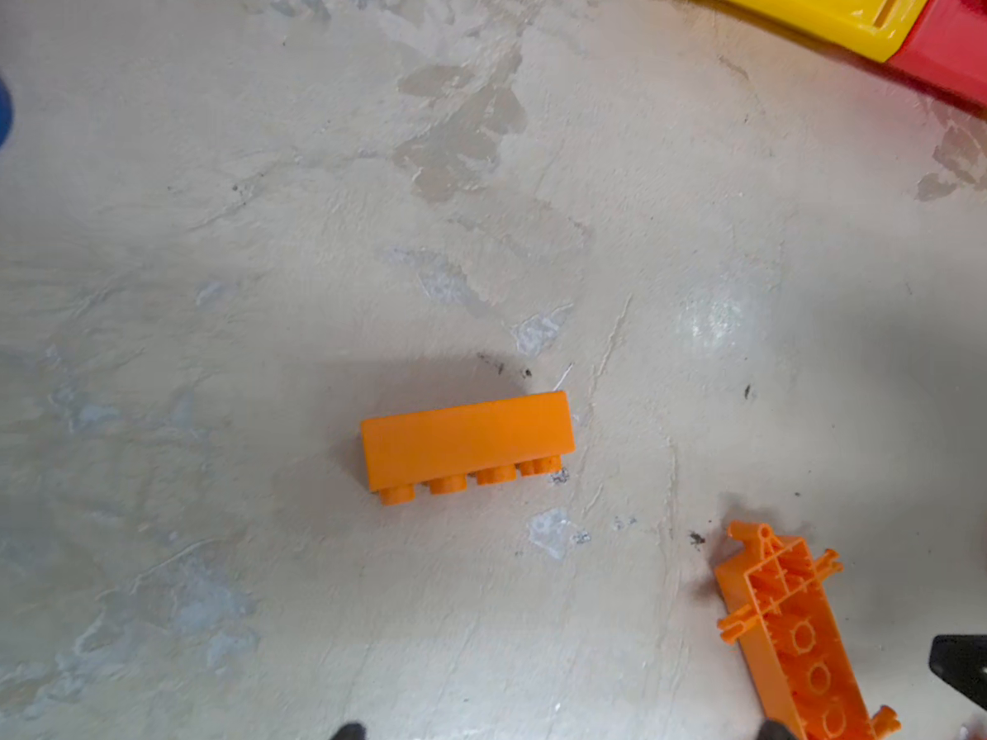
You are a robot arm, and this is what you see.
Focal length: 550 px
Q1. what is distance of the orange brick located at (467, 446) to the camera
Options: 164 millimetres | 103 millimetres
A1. 164 millimetres

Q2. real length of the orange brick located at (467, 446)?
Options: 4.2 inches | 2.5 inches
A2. 2.5 inches

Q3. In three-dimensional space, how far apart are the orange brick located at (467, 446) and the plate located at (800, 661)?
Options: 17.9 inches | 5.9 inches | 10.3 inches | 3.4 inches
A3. 5.9 inches

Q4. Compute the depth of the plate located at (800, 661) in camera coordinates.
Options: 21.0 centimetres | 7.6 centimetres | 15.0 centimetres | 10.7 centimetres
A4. 21.0 centimetres

